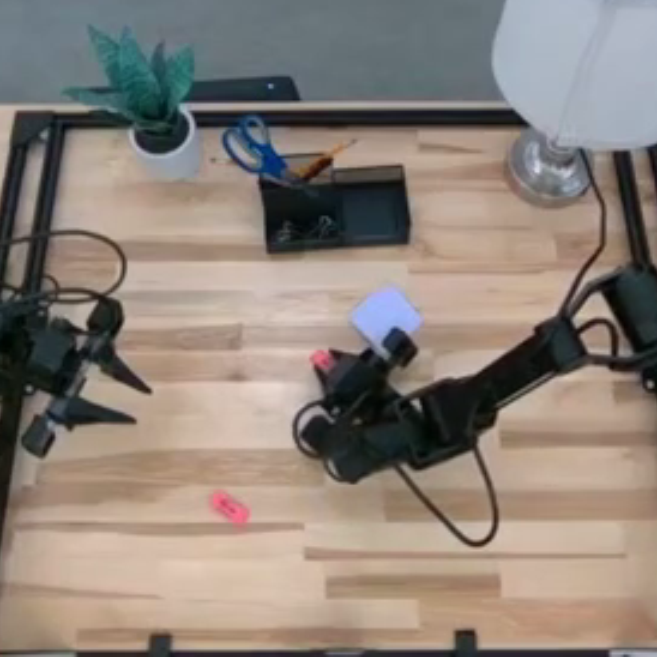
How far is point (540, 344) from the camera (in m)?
0.722
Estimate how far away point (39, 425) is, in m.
0.801
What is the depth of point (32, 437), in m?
0.794
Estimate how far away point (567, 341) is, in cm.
71.1
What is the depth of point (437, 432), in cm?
84.1
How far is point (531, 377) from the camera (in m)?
0.738
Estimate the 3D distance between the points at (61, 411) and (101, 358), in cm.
6.9
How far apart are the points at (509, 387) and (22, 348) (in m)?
0.523
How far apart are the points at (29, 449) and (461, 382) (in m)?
0.458
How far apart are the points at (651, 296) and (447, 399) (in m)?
0.248
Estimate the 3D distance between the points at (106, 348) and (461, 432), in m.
0.403
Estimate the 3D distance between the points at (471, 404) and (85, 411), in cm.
41.6
